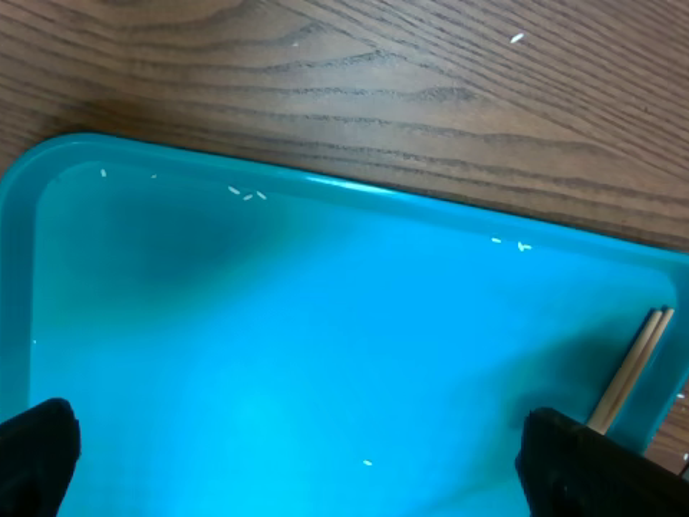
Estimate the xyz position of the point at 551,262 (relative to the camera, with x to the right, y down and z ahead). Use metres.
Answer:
(0.121, 0.002, 0.284)

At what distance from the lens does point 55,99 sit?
205mm

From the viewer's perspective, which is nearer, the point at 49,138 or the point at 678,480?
the point at 678,480

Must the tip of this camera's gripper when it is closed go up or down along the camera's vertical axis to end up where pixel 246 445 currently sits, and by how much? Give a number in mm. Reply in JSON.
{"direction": "down", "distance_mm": 85}

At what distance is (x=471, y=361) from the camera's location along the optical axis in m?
0.298

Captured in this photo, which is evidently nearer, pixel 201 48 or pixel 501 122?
pixel 201 48

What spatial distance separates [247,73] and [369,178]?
80 mm

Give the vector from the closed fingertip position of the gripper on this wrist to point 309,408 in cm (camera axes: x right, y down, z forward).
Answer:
(-1.2, 5.9, 19.4)

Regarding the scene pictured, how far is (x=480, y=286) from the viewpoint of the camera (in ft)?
0.922

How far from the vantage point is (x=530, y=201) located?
0.269m

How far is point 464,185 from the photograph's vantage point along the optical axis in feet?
0.848

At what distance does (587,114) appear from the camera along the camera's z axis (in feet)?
0.843

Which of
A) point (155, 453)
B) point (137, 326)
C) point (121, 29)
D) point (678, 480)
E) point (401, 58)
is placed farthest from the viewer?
point (155, 453)

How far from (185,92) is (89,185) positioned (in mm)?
67

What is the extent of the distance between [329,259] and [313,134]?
67mm

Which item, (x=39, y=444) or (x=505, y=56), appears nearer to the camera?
(x=39, y=444)

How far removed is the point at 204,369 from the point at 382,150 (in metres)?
0.159

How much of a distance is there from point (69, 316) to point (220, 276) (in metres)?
0.085

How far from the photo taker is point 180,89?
214 millimetres

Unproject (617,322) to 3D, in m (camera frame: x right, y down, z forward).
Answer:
(0.171, 0.040, 0.309)

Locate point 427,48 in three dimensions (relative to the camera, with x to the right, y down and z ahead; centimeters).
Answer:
(3.9, -10.2, 23.0)

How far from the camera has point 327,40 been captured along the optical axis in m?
0.220

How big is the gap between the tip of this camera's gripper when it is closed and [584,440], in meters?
0.052

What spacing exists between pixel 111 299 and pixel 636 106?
0.300 meters

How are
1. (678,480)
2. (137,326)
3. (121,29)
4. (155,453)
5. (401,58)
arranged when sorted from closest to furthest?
1. (678,480)
2. (121,29)
3. (401,58)
4. (137,326)
5. (155,453)

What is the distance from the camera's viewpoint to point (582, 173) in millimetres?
269

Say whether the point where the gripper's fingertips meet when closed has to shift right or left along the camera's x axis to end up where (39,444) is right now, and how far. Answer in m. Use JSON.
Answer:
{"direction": "left", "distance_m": 0.044}
